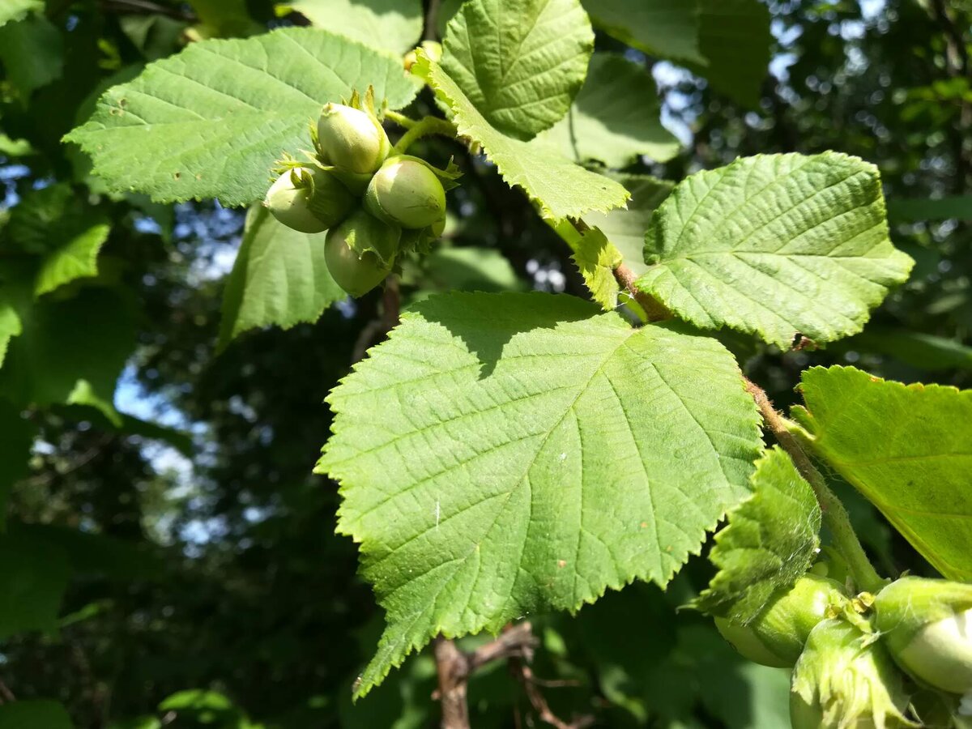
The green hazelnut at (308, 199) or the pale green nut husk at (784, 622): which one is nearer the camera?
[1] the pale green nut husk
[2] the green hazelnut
[1] the pale green nut husk

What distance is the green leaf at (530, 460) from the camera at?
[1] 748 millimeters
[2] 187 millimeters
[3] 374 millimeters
[2] 187 millimeters

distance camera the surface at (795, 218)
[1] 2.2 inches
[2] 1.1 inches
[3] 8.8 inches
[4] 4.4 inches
[3] 8.8 inches

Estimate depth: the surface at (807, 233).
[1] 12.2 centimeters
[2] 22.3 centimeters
[2] 22.3 centimeters

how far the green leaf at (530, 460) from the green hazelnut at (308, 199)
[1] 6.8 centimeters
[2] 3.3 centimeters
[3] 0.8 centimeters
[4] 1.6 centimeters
[1] 6.8 centimeters

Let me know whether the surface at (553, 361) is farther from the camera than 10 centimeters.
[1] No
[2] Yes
[2] Yes

